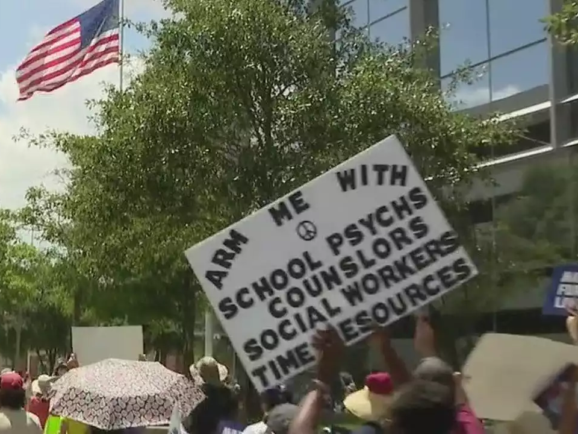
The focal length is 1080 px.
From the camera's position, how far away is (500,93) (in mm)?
21520

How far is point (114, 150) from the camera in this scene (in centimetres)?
1537

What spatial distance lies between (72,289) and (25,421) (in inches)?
906

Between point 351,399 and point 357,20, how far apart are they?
1938cm

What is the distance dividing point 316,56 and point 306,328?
9781mm

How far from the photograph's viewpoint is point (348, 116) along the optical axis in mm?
14517

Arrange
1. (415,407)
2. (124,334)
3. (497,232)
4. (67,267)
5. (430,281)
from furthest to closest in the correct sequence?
(67,267) > (497,232) > (124,334) > (430,281) > (415,407)

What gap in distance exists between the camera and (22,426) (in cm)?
723

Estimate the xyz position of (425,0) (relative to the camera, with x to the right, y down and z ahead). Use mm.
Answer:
(3014, -4786, 24038)

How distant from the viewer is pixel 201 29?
46.9ft

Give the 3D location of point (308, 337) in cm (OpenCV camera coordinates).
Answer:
(9, 58, 525)

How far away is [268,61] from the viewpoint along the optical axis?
1440cm

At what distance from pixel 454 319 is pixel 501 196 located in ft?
8.48

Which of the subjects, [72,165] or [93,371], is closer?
[93,371]

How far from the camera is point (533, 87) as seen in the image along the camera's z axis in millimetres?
21160

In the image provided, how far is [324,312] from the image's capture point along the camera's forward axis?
17.3 ft

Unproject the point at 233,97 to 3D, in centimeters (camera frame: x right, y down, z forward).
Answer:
(-74, -159, 1449)

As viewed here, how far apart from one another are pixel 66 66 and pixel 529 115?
31.3 feet

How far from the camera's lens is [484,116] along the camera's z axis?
19330 millimetres

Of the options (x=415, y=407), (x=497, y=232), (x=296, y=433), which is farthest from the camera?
(x=497, y=232)

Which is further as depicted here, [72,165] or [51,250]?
[51,250]

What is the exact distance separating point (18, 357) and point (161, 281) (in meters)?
31.3
